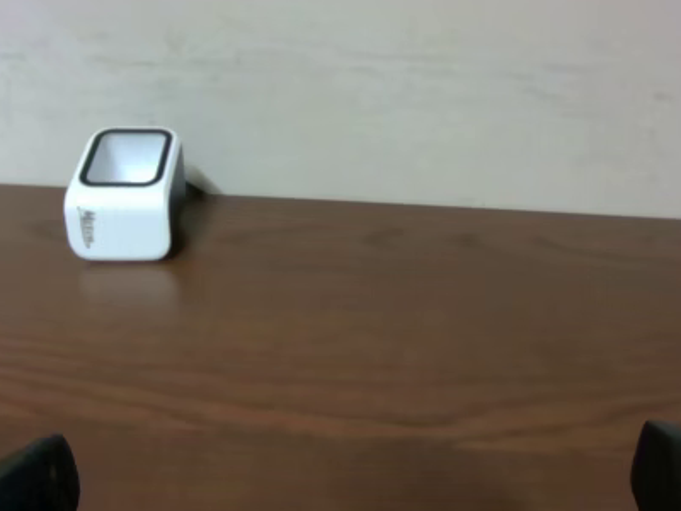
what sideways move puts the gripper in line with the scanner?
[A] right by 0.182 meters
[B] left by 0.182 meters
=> [B]
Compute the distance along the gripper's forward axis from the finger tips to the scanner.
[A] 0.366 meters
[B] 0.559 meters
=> [A]
